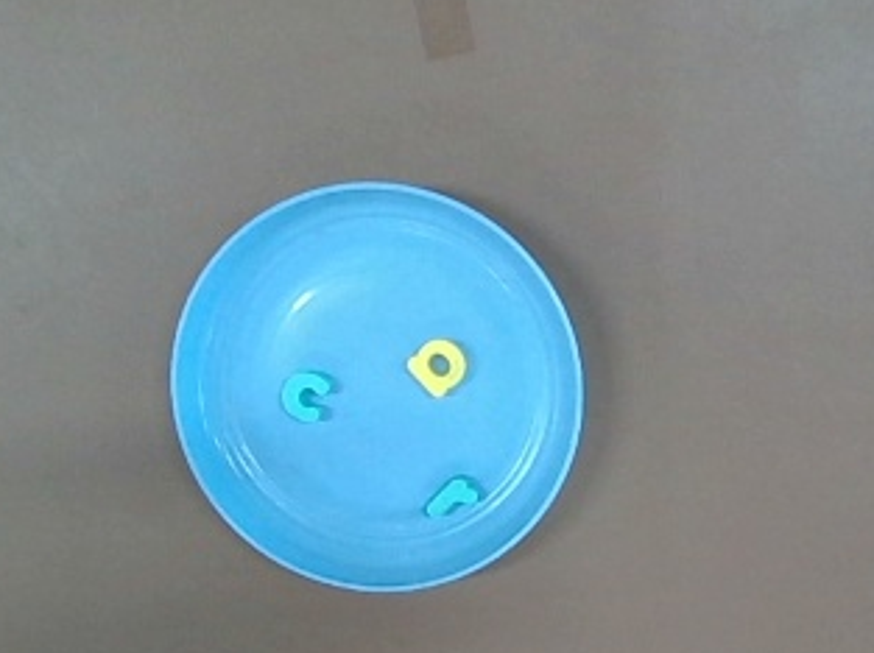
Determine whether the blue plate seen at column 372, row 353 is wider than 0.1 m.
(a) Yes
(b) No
a
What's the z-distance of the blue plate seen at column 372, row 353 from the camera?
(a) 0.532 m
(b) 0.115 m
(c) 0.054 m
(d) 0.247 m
a
